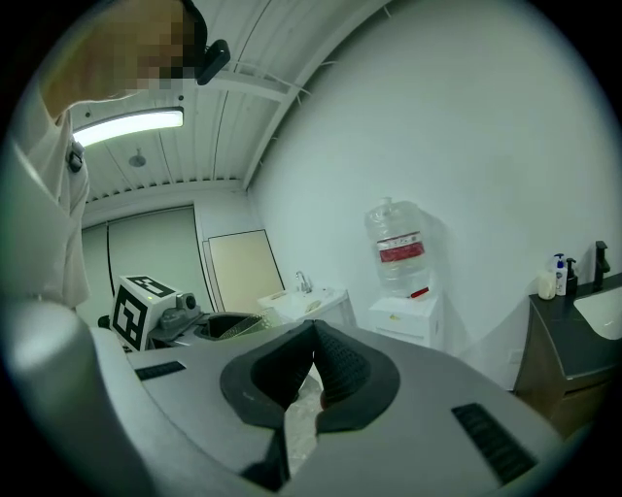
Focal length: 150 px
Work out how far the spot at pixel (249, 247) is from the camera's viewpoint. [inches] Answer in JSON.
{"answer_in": 79.4}
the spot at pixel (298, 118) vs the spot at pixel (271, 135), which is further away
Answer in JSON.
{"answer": "spot at pixel (271, 135)"}
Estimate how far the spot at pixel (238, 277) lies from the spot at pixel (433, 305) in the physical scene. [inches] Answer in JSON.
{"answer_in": 77.8}
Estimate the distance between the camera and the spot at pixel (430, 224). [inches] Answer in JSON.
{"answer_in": 24.0}
